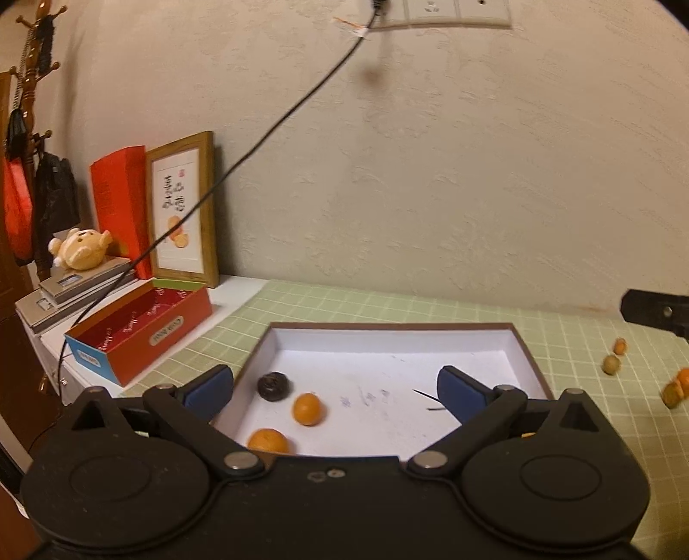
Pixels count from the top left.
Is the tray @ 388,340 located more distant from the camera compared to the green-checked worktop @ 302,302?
no
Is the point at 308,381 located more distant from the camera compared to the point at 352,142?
no
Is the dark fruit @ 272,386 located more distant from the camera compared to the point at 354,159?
no
